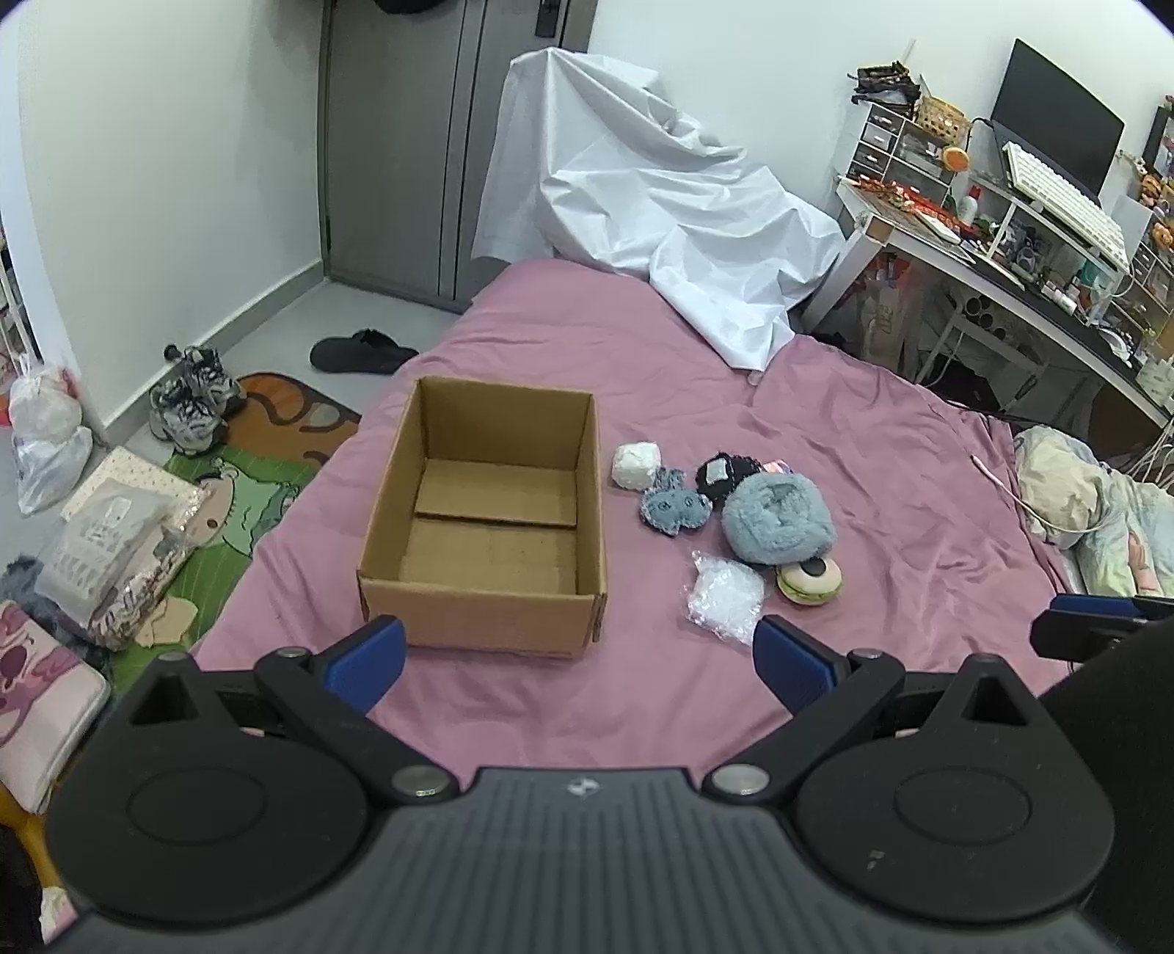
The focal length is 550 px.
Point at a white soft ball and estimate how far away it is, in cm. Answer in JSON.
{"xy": [637, 461], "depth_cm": 50.9}
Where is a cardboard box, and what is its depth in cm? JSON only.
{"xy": [483, 548], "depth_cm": 44.9}
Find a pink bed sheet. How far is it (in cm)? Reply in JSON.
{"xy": [947, 577], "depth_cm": 50.1}
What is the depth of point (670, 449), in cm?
55.8
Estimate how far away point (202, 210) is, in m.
0.992
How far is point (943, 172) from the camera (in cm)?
78.0
